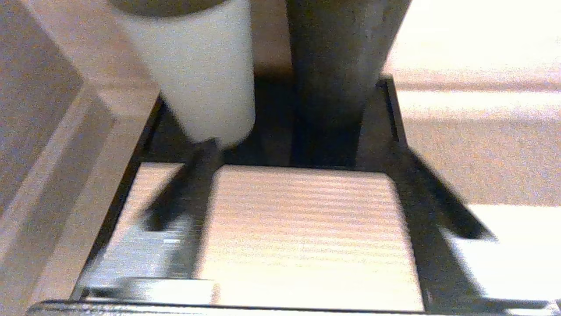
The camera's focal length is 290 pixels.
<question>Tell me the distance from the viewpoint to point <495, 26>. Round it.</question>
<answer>~25 cm.</answer>
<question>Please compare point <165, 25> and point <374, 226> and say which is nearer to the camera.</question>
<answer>Point <165, 25>.</answer>
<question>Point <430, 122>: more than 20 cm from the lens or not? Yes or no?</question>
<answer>Yes.</answer>
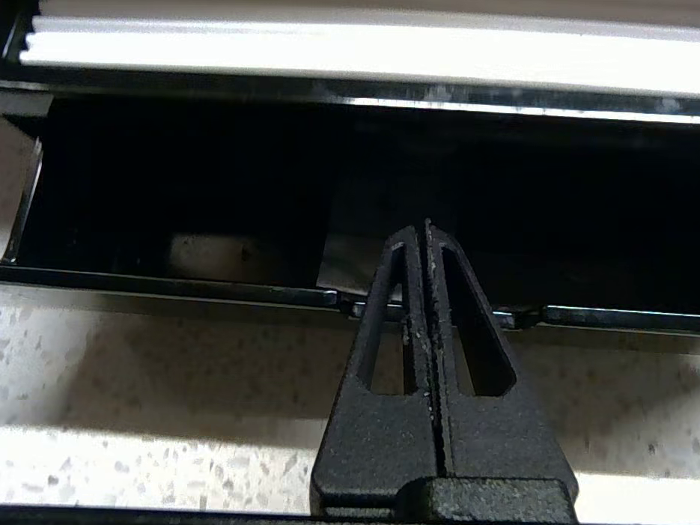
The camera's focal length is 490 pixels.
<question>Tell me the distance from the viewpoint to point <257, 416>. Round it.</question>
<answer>~15 cm.</answer>
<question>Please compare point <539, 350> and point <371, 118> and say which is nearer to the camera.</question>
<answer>Point <371, 118>.</answer>
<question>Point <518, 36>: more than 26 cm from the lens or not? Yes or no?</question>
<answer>No.</answer>
